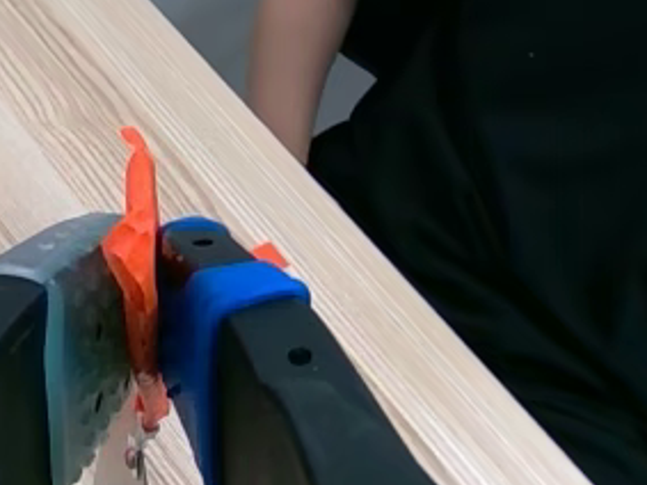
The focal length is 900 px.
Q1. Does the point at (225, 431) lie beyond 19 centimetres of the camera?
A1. no

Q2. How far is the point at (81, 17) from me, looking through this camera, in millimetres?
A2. approx. 594 millimetres

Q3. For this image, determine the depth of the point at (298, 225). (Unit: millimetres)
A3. approx. 554 millimetres

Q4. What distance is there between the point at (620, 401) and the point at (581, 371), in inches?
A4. approx. 1.9 inches

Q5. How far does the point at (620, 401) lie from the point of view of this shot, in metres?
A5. approx. 0.734 metres

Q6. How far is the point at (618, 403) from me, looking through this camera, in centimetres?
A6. approx. 73.5 centimetres

